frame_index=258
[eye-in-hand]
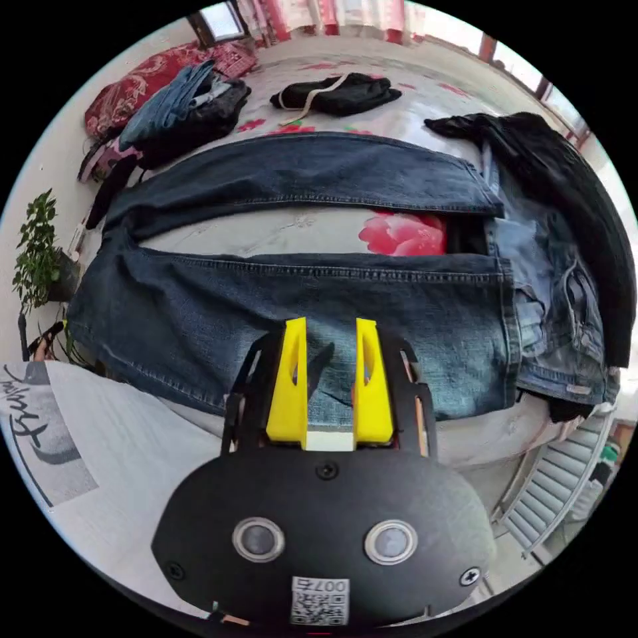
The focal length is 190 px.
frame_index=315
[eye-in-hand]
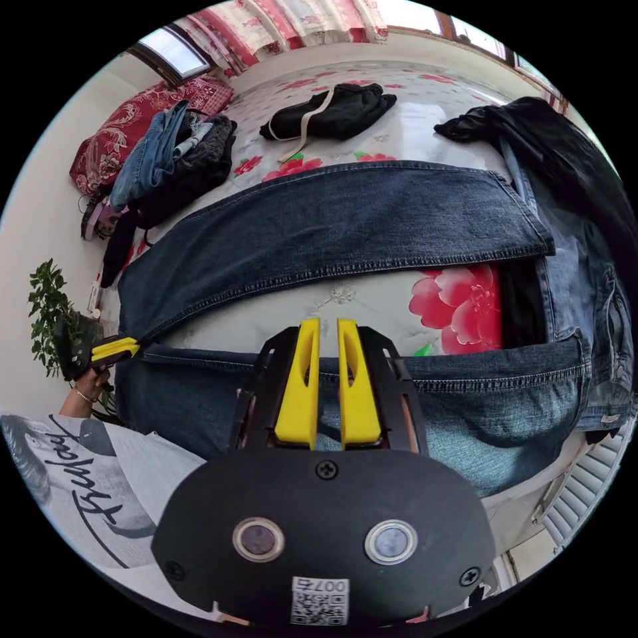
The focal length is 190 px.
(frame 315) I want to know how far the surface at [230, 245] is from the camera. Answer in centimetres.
33.2 cm.
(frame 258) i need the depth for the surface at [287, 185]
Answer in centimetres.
It's about 27.3 cm away.
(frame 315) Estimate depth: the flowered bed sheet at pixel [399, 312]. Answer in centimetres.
Approximately 24.1 cm.
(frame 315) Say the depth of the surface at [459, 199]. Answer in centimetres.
Roughly 23.0 cm.
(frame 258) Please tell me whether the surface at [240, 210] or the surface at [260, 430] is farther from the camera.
It would be the surface at [240, 210].
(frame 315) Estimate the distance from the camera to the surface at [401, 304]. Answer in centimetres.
24.1 cm, roughly.
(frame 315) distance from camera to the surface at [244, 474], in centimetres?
Looks like 4.2 cm.
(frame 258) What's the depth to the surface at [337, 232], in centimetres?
I'd estimate 27.6 cm.
